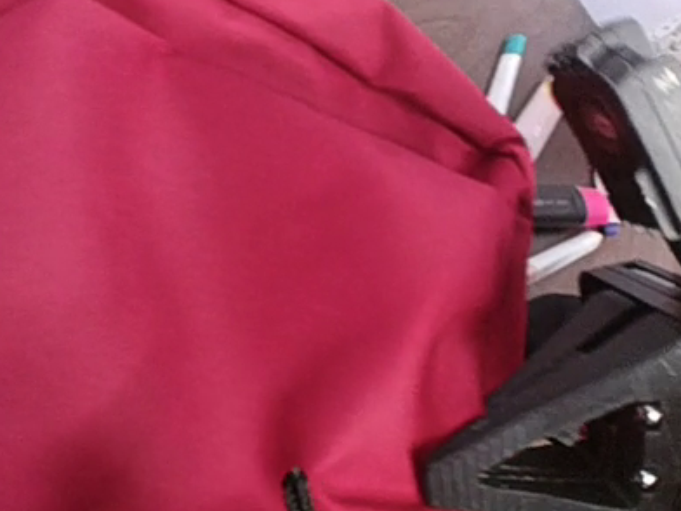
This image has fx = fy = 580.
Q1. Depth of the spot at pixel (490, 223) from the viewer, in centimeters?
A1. 17.6 centimeters.

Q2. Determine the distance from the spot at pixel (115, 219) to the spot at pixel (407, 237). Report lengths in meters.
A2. 0.079 meters.

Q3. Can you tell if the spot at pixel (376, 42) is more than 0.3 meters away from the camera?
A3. No.

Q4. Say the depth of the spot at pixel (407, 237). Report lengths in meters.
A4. 0.164 meters.

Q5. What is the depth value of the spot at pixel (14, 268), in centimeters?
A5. 11.2 centimeters.

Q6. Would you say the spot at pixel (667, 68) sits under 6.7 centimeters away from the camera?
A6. No.

